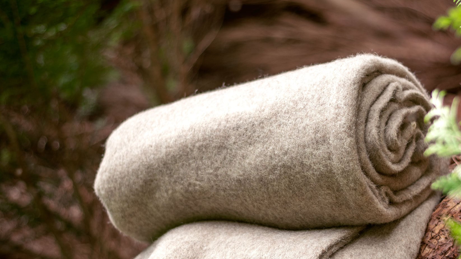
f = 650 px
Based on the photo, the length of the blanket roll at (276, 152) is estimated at four hundred fifty millimetres.
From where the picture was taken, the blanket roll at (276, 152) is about eight hundred forty-five millimetres away.
